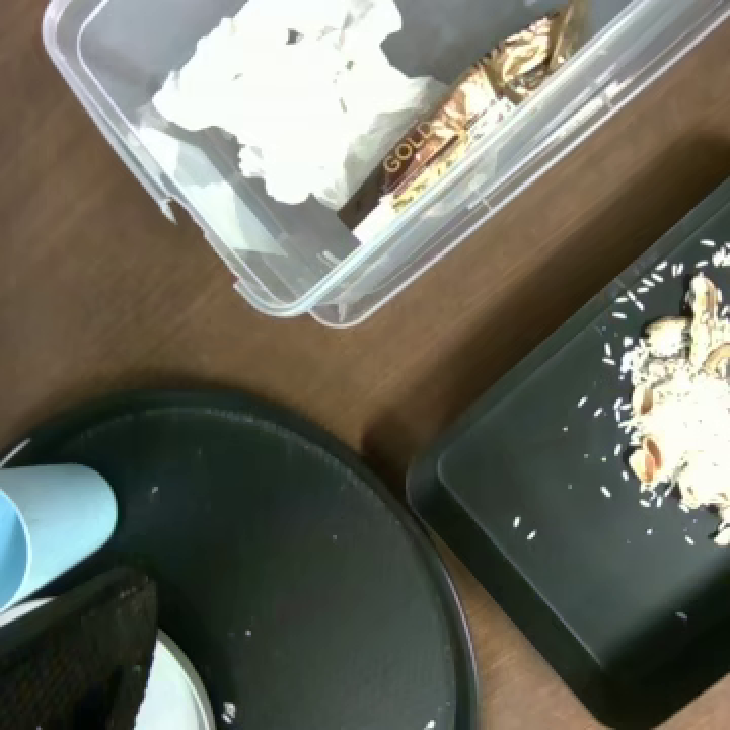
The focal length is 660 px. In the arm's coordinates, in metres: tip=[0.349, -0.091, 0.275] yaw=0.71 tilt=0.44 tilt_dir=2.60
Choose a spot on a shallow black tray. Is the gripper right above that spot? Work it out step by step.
Shallow black tray: at (643, 607)
Going straight down, the gripper lands at: (539, 417)
Offset right in the picture ≈ 0.060 m
Offset up in the picture ≈ -0.105 m
Picture right, in the arm's axes = (cos(yaw), sin(yaw)) = (cos(0.71), sin(0.71)) = (0.758, 0.652)
Picture up, in the arm's axes = (-sin(yaw), cos(yaw)) = (-0.652, 0.758)
Move = offset right × picture right + offset up × picture up = 0.060 × (0.758, 0.652) + (-0.105) × (-0.652, 0.758) = (0.114, -0.040) m
Target = tip + move = (0.349, -0.091) + (0.114, -0.040) = (0.463, -0.131) m
Length of the move = √(0.114² + (-0.040)²) = 0.121 m
Lined up (within 0.02 m)? 0.121 ≥ 0.02, so no
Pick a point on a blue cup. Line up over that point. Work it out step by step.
Blue cup: at (5, 548)
Going straight down, the gripper lands at: (539, 417)
Offset right in the picture ≈ -0.299 m
Offset up in the picture ≈ -0.076 m
Picture right, in the arm's axes = (cos(yaw), sin(yaw)) = (cos(0.71), sin(0.71)) = (0.758, 0.652)
Picture up, in the arm's axes = (-sin(yaw), cos(yaw)) = (-0.652, 0.758)
Move = offset right × picture right + offset up × picture up = -0.299 × (0.758, 0.652) + (-0.076) × (-0.652, 0.758) = (-0.177, -0.253) m
Target = tip + move = (0.349, -0.091) + (-0.177, -0.253) = (0.172, -0.344) m
Length of the move = √((-0.177)² + (-0.253)²) = 0.309 m
Lined up to begin with (within 0.02 m)? 0.309 ≥ 0.02, so no
